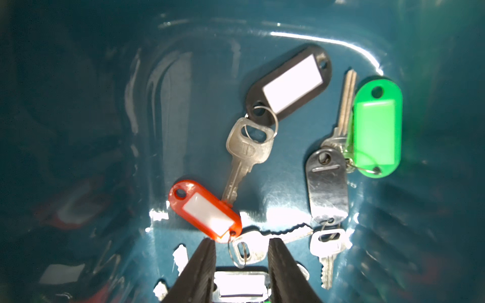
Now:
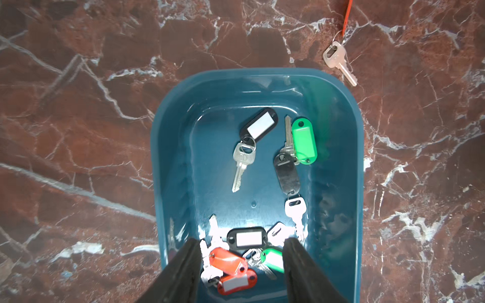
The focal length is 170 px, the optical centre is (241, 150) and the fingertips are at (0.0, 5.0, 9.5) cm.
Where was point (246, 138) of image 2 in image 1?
[258, 110]
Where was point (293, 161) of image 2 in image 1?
[345, 167]
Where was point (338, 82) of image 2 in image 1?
out of view
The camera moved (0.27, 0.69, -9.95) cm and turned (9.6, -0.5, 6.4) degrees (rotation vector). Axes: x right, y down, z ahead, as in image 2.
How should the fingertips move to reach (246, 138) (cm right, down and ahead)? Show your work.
Same point in image 1: (258, 110)
Lens distortion: small
With the camera's turn undone = (258, 110) rotated by (-9.6, 0.5, -6.4) degrees = (256, 137)
Disparity in x = 256 - 246 = 10 px
Pixels from centre = 256 - 241 = 15 px
Depth = (focal length · move right - pixels from centre · move ahead) / disparity = (170 · 0.27 - 15 · (-9.95)) / 10 = (45.9 - (-149.25)) / 10 = 195.15 / 10 = 19.5 cm
Right of the camera = (x - centre x) · depth / focal length = (246 - 241) · 19.5 / 170 = 0.6 cm
Down from the camera = (y - centre y) · depth / focal length = (138 - 150) · 19.5 / 170 = -1.4 cm
Offset = (right, down, depth) - fingertips = (0.6, -1.4, 19.5) - (0.0, 5.0, 9.5) = (0.6, -6.4, 10.0) cm
Would closing now pinch that exact spot? no
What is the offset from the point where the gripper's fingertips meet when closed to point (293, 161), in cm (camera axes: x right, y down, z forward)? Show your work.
Same point in image 1: (345, 167)
Lens distortion: small
With the camera's turn undone = (345, 167) rotated by (-9.6, 0.5, -6.4) degrees = (353, 184)
Disparity in x = 353 - 293 = 60 px
Pixels from centre = 353 - 241 = 112 px
Depth = (focal length · move right - pixels from centre · move ahead) / disparity = (170 · 0.27 - 112 · (-9.95)) / 60 = (45.9 - (-1114.4)) / 60 = 1160.3 / 60 = 19.3 cm
Right of the camera = (x - centre x) · depth / focal length = (293 - 241) · 19.3 / 170 = 5.9 cm
Down from the camera = (y - centre y) · depth / focal length = (161 - 150) · 19.3 / 170 = 1.2 cm
Offset = (right, down, depth) - fingertips = (5.9, 1.2, 19.3) - (0.0, 5.0, 9.5) = (5.9, -3.8, 9.8) cm
Would closing now pinch that exact spot? no
